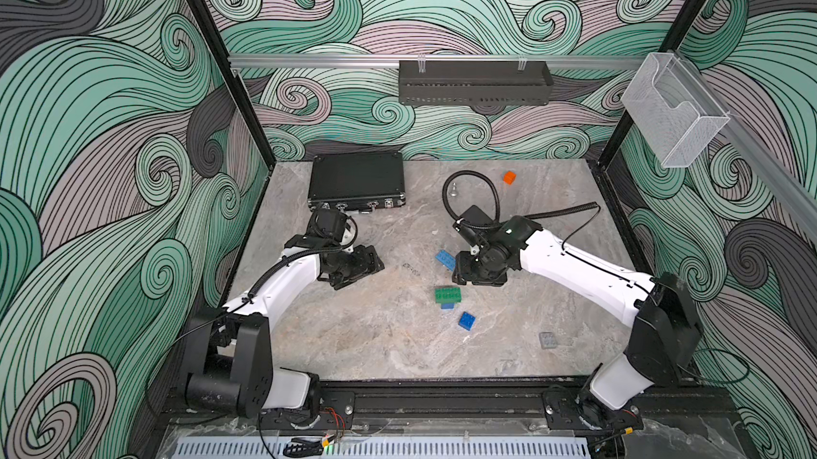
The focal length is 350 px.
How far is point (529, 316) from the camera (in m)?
0.886
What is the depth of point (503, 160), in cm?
125.7
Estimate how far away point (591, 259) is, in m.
0.510
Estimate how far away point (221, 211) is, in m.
0.982
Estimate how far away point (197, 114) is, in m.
0.880
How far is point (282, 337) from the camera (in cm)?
85.5
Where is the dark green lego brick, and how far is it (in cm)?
(442, 295), 86.6 cm
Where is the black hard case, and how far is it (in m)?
(376, 175), 1.091 m
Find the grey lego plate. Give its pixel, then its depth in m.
(548, 340), 0.831 m
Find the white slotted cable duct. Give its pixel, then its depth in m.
(188, 448), 0.709 m
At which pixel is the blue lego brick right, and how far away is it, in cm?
(466, 320), 86.1 cm
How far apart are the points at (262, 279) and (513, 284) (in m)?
0.660
